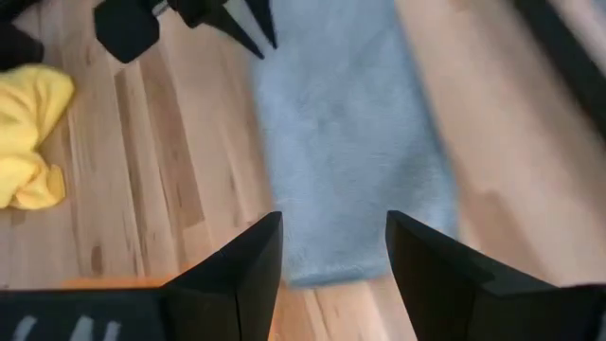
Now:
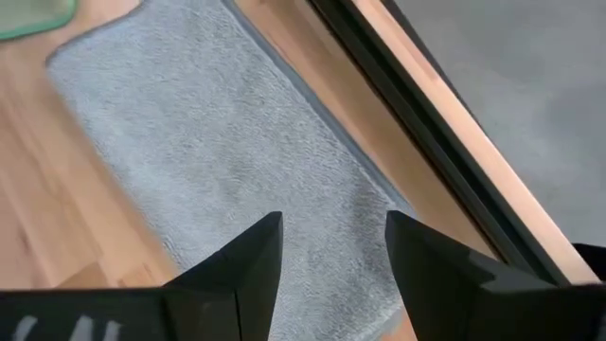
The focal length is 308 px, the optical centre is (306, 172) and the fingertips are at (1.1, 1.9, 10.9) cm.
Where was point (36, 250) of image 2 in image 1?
[239, 191]
